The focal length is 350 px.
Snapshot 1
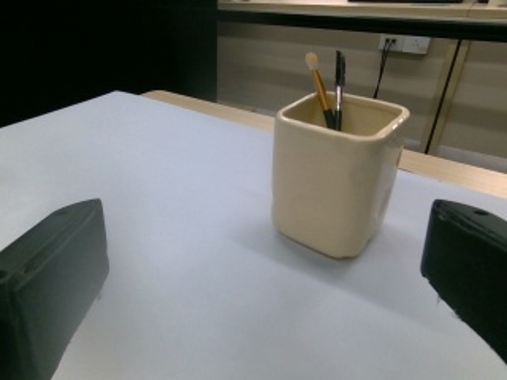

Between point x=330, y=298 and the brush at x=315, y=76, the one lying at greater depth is the brush at x=315, y=76.
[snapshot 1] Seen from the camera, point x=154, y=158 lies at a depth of 433 mm.
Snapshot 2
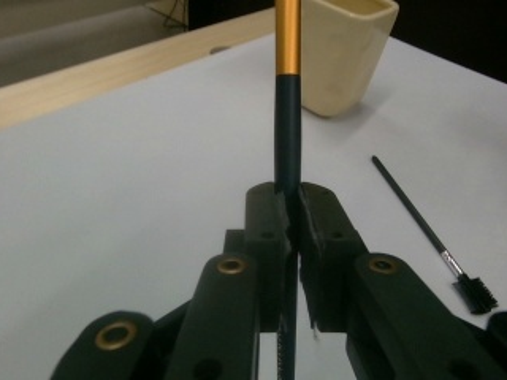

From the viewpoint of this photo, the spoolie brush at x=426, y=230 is 279 mm away.
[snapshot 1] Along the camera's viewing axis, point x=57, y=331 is 66 mm out.
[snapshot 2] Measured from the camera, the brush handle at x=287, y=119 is 90 mm away.
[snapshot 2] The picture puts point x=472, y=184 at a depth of 333 mm.
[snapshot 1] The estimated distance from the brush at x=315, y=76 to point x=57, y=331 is 275 mm.
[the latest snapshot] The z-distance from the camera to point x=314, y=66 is 338 mm.
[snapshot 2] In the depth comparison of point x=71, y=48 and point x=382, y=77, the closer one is point x=382, y=77.
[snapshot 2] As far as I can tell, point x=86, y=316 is 200 mm from the camera.
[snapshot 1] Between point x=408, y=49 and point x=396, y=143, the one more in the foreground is point x=396, y=143.
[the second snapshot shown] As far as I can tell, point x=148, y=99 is 356 mm from the camera.
